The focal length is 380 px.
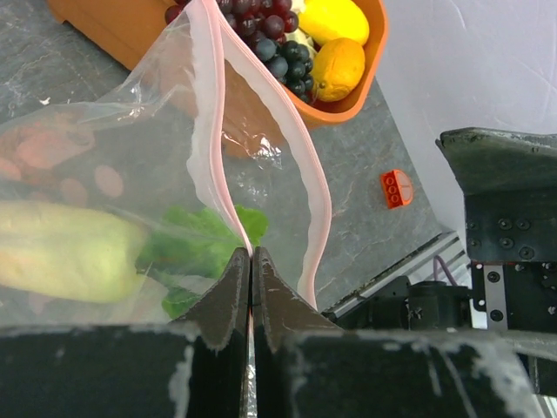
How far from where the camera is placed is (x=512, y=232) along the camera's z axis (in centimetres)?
20.1

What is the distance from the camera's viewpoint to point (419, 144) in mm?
758

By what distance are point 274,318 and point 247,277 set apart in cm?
3.5

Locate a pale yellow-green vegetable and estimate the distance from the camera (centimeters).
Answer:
(39, 252), 27.9 centimeters

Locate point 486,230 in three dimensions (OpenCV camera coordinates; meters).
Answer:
(0.110, 0.011, 0.206)

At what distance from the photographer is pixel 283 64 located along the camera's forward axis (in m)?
0.34

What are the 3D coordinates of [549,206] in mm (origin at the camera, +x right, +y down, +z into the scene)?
(136, -1, 195)

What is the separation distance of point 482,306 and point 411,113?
0.62 m

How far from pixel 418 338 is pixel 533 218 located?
201 millimetres

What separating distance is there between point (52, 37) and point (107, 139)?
20.9 centimetres

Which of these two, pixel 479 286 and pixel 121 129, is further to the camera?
pixel 121 129

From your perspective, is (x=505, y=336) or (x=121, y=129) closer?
(x=505, y=336)

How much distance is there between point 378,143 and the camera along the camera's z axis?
70.7 cm

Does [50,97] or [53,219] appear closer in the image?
[53,219]

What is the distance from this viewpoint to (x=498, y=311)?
201 mm

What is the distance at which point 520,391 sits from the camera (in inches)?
1.24

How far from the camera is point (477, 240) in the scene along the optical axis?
207mm

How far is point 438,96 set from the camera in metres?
0.72
